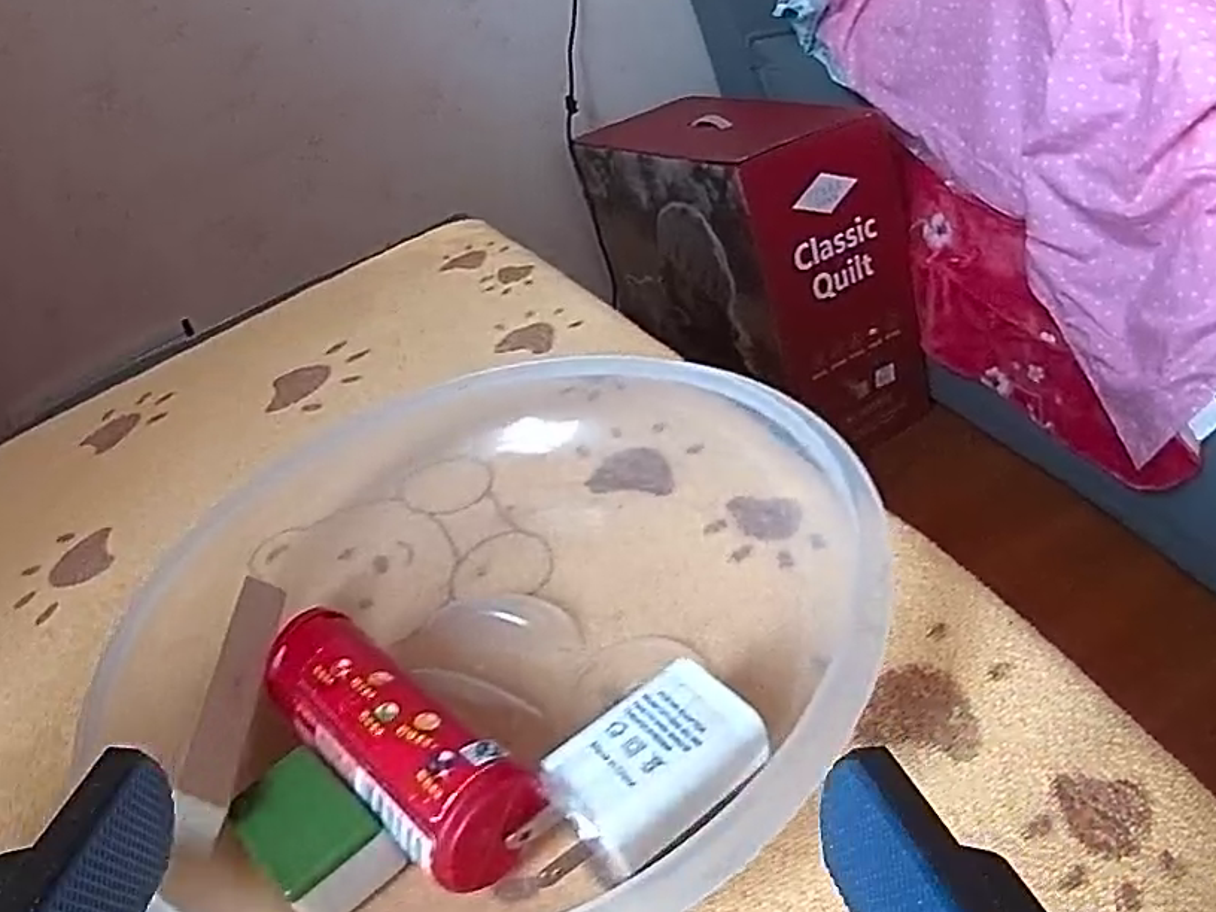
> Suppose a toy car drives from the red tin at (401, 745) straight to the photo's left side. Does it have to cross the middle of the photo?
no
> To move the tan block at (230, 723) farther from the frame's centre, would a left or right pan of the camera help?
right
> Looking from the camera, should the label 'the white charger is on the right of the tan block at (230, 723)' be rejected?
no
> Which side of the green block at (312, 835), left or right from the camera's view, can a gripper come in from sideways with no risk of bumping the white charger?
left
